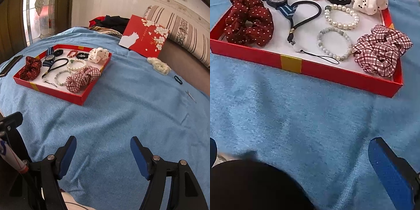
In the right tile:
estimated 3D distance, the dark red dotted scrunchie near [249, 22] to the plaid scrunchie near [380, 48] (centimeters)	18.4
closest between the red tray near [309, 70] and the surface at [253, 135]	surface at [253, 135]
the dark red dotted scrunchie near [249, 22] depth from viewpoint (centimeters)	22.7
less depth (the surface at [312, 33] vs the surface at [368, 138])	surface at [368, 138]
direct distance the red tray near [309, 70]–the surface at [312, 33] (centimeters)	7.9
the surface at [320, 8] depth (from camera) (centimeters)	28.2
